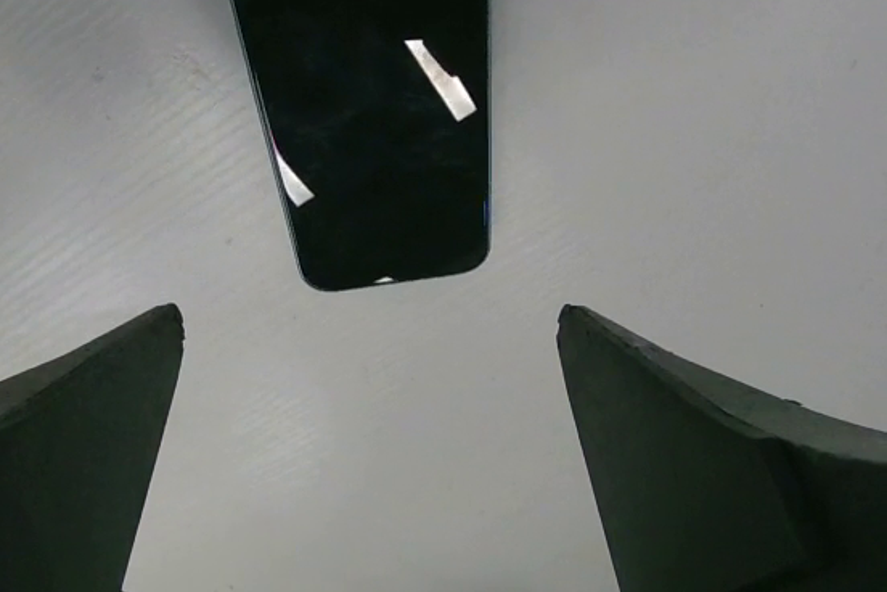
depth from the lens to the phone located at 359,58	18.3 centimeters.
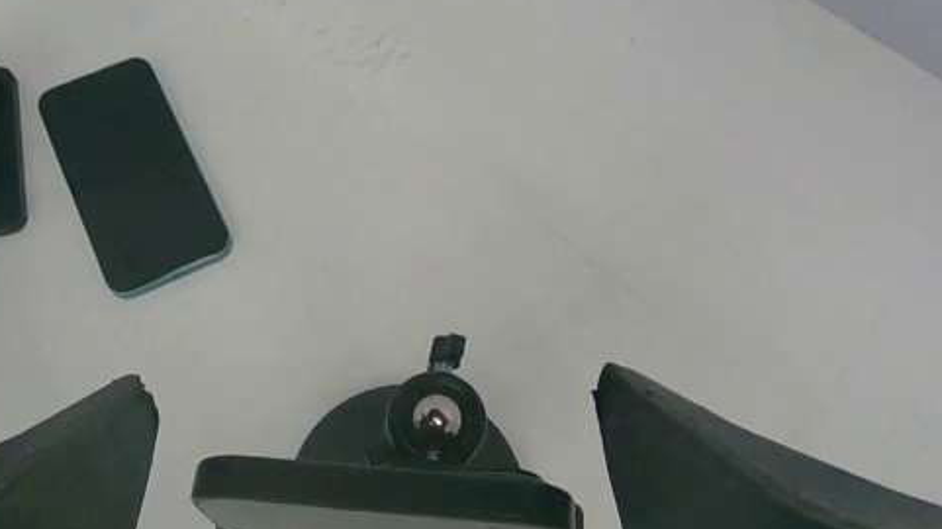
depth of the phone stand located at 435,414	20.8 centimeters.
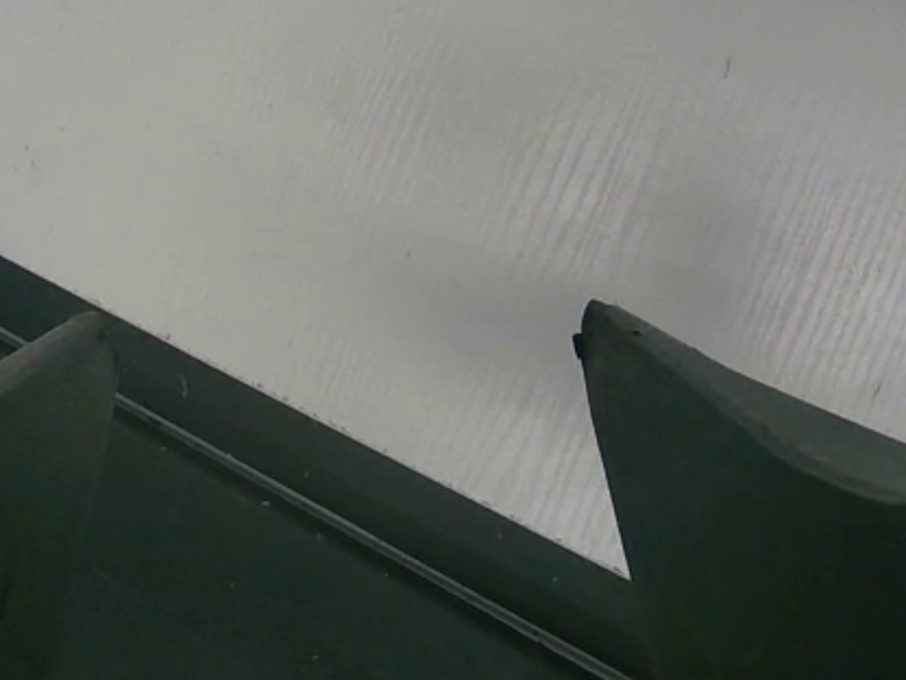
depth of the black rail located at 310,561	31.2 centimeters.
